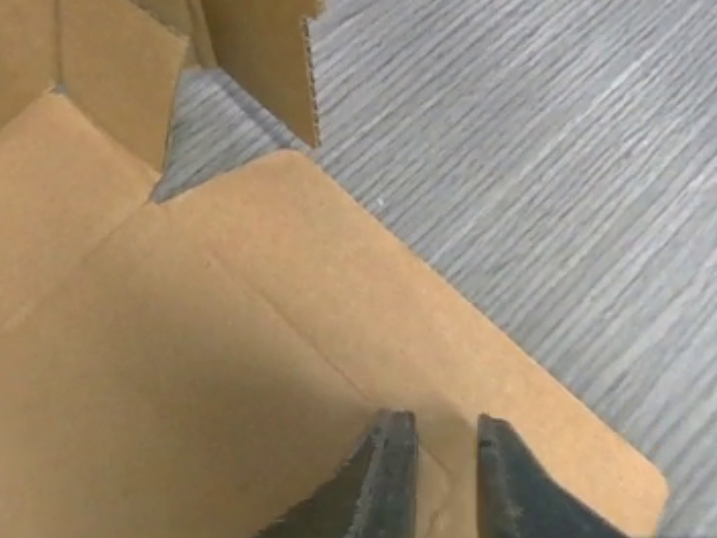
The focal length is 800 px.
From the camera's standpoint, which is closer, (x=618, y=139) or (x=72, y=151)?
(x=72, y=151)

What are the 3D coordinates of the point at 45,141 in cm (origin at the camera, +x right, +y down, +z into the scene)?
(-6.1, -2.5, 16.9)

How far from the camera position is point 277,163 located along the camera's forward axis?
0.576 ft

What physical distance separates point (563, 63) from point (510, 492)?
12.9 centimetres

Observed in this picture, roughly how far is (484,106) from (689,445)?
0.09m

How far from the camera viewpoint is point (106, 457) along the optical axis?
0.15 metres

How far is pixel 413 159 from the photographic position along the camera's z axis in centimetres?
18.1

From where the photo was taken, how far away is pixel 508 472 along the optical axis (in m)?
0.11

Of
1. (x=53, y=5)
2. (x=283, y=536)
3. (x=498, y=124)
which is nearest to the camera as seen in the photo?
(x=283, y=536)

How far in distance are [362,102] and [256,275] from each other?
47 millimetres

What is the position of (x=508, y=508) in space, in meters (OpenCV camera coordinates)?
(0.018, 0.029, 0.094)

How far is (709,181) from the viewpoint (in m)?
0.19

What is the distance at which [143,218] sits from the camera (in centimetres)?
16.7

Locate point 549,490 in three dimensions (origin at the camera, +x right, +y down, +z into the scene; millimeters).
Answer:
(25, 29, 100)

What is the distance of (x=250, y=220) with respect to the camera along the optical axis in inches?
6.71

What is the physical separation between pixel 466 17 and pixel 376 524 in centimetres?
14.0

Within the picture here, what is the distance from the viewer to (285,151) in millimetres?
177

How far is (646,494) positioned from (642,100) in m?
0.10

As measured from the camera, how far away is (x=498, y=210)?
18.1 cm

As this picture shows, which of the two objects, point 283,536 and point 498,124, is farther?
point 498,124

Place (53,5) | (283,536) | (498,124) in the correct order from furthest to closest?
(498,124) → (53,5) → (283,536)

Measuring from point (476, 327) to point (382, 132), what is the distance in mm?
48

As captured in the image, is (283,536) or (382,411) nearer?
(283,536)
